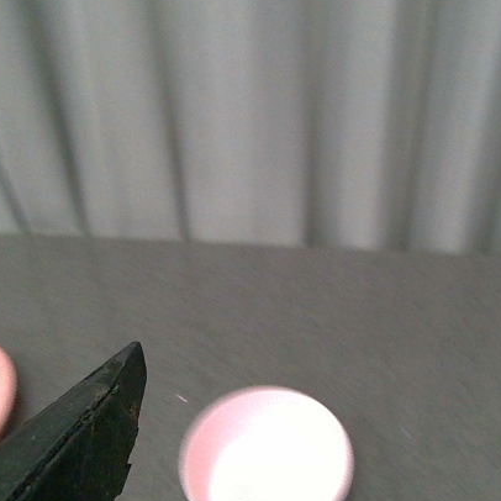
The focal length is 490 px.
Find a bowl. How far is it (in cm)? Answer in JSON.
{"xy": [265, 454], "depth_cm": 41.0}
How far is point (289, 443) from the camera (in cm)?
41.6
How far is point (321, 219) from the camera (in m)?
0.702
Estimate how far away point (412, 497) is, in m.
0.380
